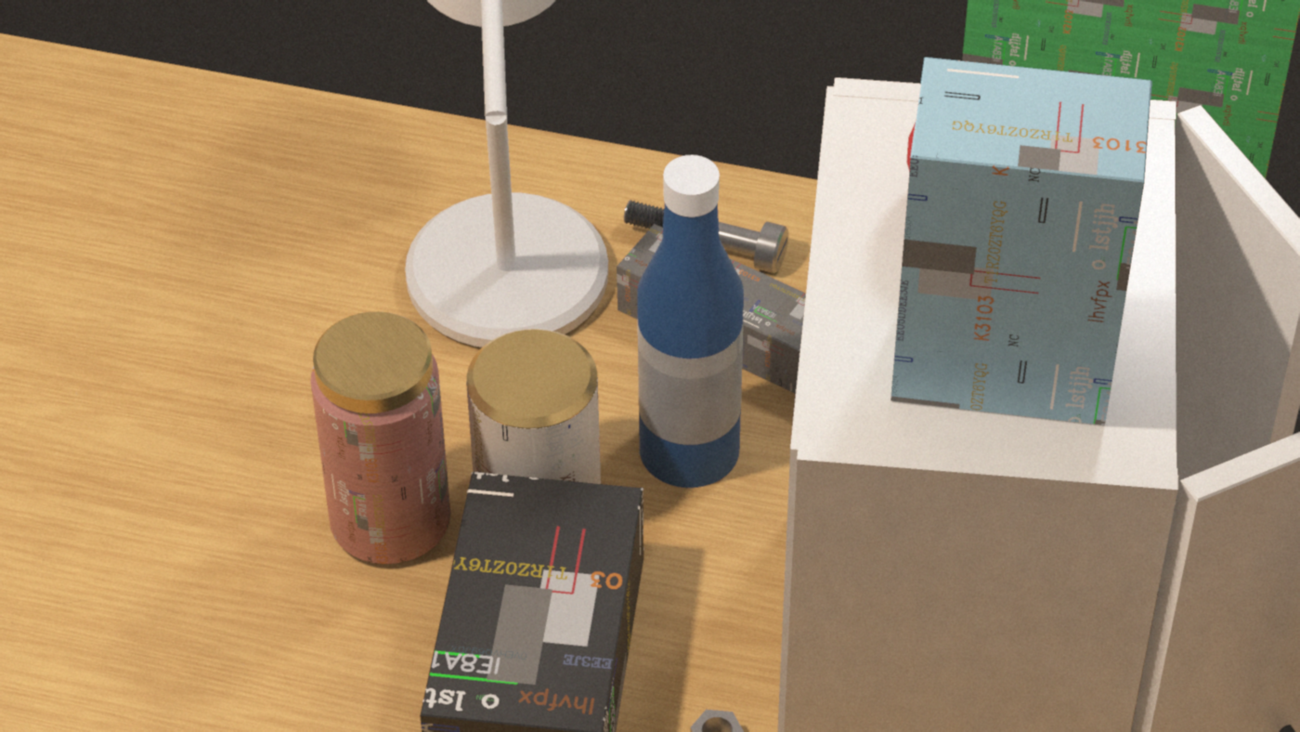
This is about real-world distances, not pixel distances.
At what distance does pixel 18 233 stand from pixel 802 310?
50.7 cm

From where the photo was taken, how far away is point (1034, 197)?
1.302 meters

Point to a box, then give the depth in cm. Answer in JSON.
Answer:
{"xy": [1019, 239], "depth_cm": 132.2}

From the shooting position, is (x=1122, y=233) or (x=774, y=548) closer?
(x=1122, y=233)

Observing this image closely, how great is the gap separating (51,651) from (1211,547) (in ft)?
2.240

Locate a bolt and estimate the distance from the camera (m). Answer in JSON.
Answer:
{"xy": [731, 236], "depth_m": 1.917}

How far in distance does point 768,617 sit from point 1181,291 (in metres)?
0.314

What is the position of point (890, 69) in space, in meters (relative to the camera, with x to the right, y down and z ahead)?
(0.248, -0.305, 3.156)

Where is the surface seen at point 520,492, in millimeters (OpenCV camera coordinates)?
(-73, 71, 1723)

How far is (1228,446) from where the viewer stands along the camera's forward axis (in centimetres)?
161.2

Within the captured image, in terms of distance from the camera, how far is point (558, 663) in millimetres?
1645

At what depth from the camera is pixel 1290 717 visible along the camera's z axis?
157.1 centimetres

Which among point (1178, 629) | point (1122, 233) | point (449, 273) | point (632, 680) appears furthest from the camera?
point (449, 273)

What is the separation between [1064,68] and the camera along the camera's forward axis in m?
1.774

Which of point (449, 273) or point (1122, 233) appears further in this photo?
point (449, 273)

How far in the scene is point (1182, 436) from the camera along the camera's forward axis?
1659 mm

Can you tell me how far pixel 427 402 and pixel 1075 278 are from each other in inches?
18.52

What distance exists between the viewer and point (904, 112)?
1541 mm

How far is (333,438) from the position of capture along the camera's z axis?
1696mm
